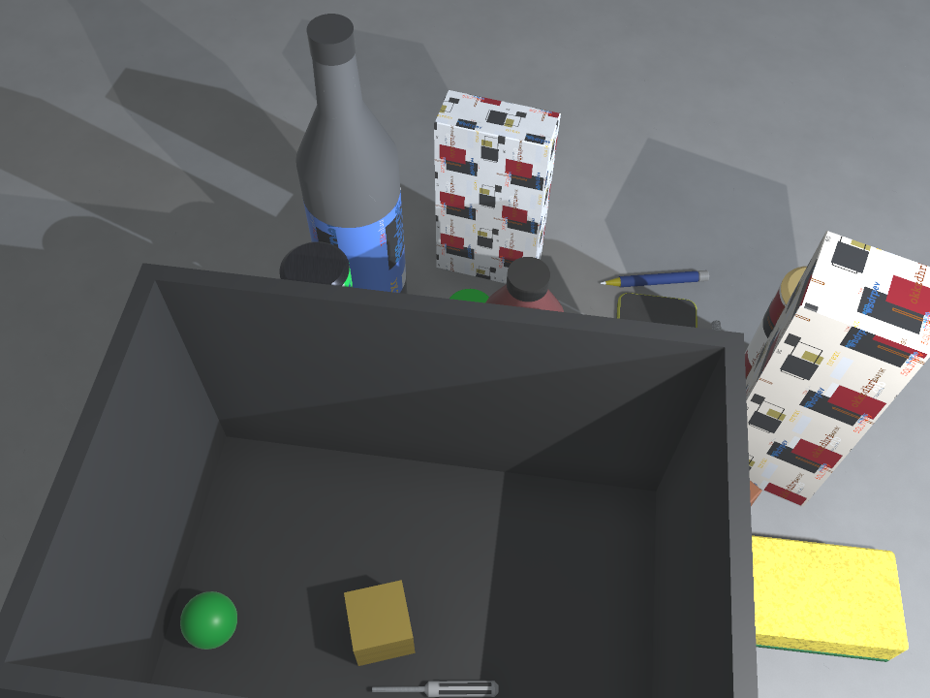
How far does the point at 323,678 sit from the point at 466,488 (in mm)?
181

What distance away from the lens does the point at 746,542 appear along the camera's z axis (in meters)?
0.485

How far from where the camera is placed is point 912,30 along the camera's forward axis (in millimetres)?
1052

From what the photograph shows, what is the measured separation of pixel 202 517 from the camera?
71.7 centimetres

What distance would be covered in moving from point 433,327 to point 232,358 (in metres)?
0.161

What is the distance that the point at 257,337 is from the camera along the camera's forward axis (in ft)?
2.018

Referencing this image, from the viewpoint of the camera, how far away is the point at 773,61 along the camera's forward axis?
1019 mm

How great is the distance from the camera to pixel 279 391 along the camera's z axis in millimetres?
675

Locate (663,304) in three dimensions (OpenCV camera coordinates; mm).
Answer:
(181, -40, 827)

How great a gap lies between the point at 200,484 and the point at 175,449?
0.069 metres

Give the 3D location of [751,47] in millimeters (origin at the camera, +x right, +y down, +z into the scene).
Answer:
(325, -342, 1031)

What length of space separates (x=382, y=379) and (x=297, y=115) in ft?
1.429

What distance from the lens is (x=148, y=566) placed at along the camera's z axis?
0.619 m

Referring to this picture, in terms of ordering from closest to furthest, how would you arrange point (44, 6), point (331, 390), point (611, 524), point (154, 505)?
point (154, 505) < point (331, 390) < point (611, 524) < point (44, 6)

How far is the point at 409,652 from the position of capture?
25.95 inches

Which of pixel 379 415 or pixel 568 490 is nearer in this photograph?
pixel 379 415

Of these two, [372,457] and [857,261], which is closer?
[857,261]
